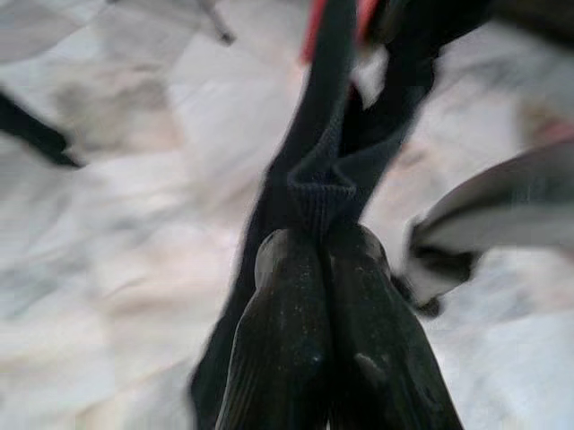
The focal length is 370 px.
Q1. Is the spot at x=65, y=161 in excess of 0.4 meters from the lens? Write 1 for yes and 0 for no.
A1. 1

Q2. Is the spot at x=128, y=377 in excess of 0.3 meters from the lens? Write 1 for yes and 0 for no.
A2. 1

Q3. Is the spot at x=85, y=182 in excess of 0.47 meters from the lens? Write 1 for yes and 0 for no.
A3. 1

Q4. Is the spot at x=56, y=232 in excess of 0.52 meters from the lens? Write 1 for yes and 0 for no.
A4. 1

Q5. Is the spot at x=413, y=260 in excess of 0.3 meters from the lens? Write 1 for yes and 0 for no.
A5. 1

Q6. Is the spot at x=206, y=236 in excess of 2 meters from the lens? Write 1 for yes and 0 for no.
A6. 0

